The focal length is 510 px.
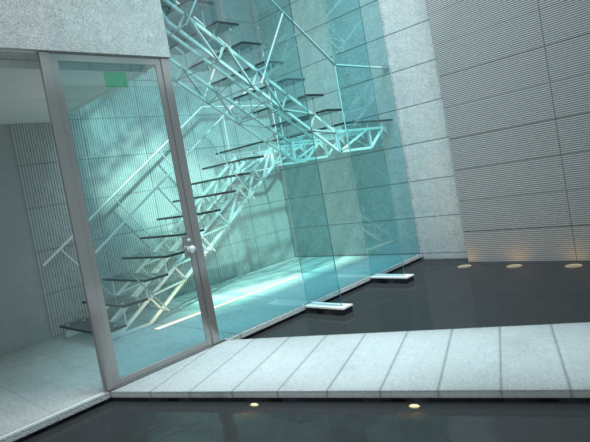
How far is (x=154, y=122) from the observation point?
346 centimetres

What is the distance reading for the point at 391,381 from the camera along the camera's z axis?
2.50 metres

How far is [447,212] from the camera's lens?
5.38 metres

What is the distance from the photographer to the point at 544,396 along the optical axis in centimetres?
216

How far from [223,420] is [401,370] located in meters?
0.93

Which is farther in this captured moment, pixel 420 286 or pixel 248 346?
pixel 420 286

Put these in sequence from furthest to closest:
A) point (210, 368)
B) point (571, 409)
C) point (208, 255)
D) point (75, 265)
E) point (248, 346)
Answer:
1. point (75, 265)
2. point (208, 255)
3. point (248, 346)
4. point (210, 368)
5. point (571, 409)

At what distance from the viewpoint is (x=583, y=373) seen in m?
2.24

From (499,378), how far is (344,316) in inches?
67.9

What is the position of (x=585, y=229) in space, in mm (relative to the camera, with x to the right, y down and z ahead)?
(2459, 226, 4329)

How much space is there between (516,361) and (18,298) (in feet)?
13.5

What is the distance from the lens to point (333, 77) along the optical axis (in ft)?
16.0

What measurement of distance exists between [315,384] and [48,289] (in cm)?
320

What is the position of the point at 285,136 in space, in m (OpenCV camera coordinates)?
(-0.08, -0.55, 4.20)

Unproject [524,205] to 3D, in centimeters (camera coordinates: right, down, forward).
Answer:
(209, 2, 465)

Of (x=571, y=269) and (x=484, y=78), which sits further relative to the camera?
(x=484, y=78)

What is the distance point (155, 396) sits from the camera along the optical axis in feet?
9.58

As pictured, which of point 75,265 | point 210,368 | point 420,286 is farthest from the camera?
point 75,265

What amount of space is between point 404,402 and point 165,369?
1.61 metres

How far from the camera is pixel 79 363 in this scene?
3.75m

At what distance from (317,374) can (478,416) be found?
88 centimetres

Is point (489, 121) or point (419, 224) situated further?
point (419, 224)

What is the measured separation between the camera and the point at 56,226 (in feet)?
15.9
